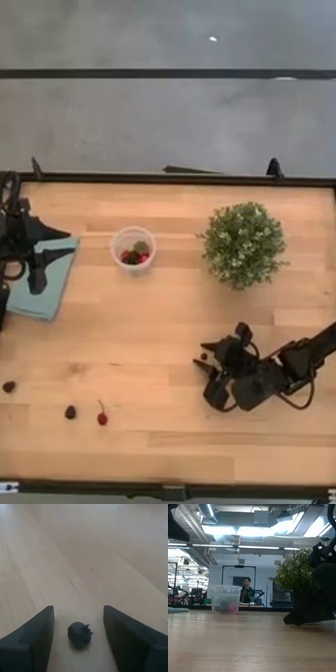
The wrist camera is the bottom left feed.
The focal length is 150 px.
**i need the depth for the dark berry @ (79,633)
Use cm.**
9.6

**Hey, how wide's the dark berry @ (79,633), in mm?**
15

